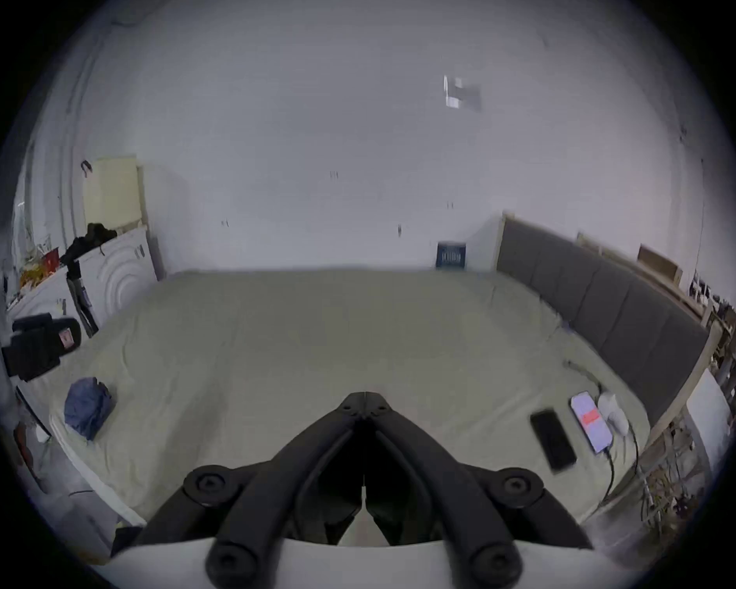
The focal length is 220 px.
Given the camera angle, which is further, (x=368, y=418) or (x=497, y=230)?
(x=497, y=230)

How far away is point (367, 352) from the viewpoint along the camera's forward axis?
55.9 centimetres

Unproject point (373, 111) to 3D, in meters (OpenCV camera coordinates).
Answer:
(0.025, -0.894, 0.843)

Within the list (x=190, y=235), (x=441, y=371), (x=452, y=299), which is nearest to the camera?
(x=441, y=371)

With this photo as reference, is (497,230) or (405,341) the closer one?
(405,341)

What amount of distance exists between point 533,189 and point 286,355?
5.036 ft

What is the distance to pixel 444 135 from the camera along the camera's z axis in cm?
90.2

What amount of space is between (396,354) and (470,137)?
44.96 inches

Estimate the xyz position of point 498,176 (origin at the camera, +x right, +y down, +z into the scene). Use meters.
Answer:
(0.728, -0.662, 0.990)

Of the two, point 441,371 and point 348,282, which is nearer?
point 441,371

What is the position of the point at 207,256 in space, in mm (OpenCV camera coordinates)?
(-988, -237, 1130)

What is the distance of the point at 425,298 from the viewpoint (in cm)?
83.0

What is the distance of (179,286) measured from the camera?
0.893 meters

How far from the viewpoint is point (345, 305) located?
77.9cm

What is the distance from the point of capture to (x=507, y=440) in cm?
31.5

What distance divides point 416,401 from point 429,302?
451 mm

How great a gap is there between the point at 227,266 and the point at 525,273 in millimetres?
1616

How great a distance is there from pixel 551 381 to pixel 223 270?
62.86 inches

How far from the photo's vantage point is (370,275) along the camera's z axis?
105.5 cm

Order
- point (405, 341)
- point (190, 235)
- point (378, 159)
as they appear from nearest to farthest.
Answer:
point (405, 341) < point (378, 159) < point (190, 235)

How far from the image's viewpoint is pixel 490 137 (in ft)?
2.922

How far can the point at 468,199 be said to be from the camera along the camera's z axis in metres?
1.056

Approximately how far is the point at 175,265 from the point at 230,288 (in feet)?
2.436
